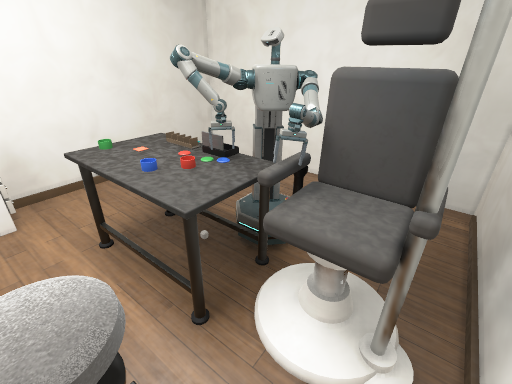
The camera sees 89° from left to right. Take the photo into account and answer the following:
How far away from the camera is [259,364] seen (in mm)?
1349

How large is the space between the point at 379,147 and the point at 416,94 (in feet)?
0.944

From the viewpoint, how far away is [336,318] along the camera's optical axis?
142.1 centimetres

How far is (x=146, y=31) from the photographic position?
10.690 ft

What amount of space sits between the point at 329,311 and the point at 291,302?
235 millimetres

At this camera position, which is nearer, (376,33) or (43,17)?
(376,33)

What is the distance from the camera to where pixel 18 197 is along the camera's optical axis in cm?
270.1

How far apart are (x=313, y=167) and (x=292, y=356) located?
2703 millimetres

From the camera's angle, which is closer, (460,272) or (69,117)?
(460,272)

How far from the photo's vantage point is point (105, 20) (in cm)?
287.9

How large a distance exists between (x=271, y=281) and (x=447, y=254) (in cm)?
152.9

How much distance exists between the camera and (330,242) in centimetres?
108.0

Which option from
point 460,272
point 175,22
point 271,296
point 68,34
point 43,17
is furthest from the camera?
point 175,22

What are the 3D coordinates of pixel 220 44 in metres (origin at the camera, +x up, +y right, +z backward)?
(2.191, -0.527, -3.903)

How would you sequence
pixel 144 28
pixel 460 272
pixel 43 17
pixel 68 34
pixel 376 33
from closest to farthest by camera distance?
pixel 376 33
pixel 460 272
pixel 43 17
pixel 68 34
pixel 144 28

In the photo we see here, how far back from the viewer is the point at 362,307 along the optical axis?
1541 mm

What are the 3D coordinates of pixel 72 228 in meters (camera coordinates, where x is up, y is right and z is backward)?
(-0.333, -1.675, -2.398)

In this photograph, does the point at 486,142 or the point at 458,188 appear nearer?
the point at 486,142

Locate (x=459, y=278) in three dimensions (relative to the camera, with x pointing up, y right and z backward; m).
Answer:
(-0.633, 1.489, -1.923)

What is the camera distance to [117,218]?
2.562 metres

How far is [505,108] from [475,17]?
0.826 m

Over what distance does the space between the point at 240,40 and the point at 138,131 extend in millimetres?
1895

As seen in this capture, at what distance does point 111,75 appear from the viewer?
10.105ft
